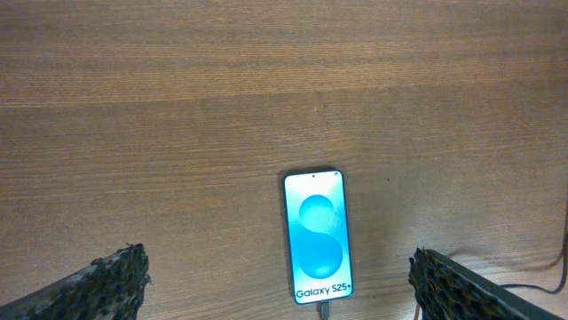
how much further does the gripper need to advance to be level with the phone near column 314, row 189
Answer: 9.1 inches
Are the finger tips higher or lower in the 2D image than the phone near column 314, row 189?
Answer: lower
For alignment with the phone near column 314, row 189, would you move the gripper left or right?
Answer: right
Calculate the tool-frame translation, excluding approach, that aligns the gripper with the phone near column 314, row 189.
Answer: 1.4 inches to the right, 4.5 inches down
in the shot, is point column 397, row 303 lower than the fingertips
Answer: yes
